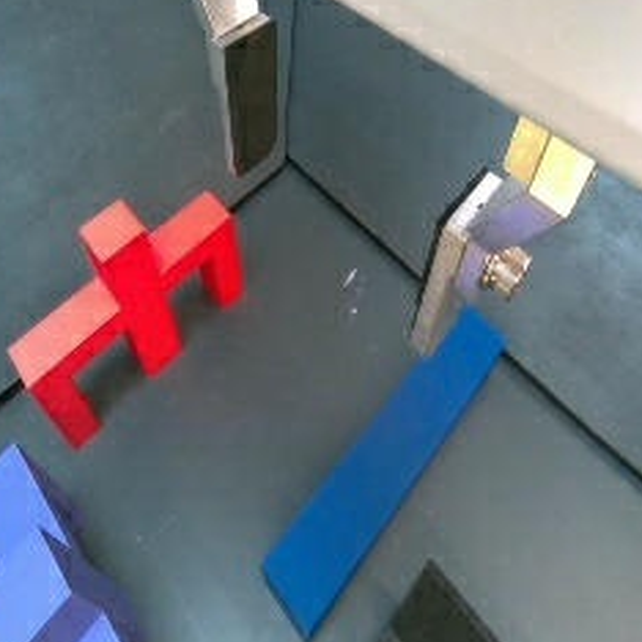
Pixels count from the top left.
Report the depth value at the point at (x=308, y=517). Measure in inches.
That's 9.8in.
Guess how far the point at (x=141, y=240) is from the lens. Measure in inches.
The depth is 10.3in.
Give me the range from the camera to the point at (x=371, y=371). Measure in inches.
About 13.2in.
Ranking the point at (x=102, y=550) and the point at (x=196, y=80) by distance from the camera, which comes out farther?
It would be the point at (x=196, y=80).
